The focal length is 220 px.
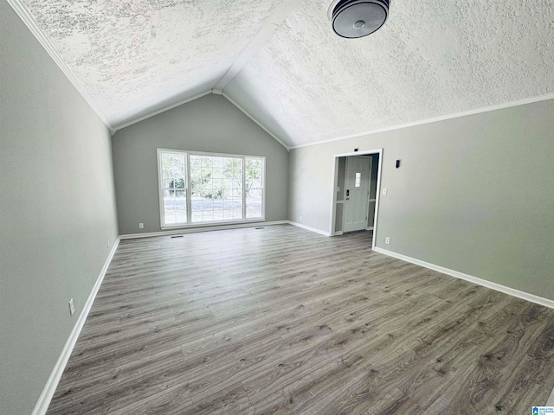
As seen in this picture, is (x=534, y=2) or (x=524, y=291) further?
(x=524, y=291)

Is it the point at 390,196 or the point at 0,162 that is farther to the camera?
the point at 390,196

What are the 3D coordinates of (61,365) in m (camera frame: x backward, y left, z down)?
(-1.59, 1.52, 1.12)

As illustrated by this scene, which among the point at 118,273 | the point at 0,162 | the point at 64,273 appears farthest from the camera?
the point at 118,273

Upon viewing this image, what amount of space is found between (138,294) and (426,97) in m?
4.73

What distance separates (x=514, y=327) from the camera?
2223mm

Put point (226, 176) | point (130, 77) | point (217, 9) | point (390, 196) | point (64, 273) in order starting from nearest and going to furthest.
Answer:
point (64, 273) < point (217, 9) < point (130, 77) < point (390, 196) < point (226, 176)

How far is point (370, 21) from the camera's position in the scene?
192 cm

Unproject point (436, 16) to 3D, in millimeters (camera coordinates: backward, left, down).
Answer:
(-2334, -1659, -1983)

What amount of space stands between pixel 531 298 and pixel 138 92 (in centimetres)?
590

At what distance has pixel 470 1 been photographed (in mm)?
2111

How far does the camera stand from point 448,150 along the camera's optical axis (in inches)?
135

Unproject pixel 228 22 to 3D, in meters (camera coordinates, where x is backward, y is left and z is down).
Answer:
(-2.56, 0.56, -2.10)

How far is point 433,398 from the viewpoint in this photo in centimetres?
147

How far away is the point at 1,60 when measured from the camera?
3.62 ft

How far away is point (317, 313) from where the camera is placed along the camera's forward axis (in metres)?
2.38

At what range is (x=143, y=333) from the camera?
2041 millimetres

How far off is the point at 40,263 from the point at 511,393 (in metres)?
3.19

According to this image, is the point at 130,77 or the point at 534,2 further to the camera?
the point at 130,77

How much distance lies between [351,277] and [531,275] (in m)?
2.08

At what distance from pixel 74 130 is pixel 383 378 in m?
3.48

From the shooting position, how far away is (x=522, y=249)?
2795 mm

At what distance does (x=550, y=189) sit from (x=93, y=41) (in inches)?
189
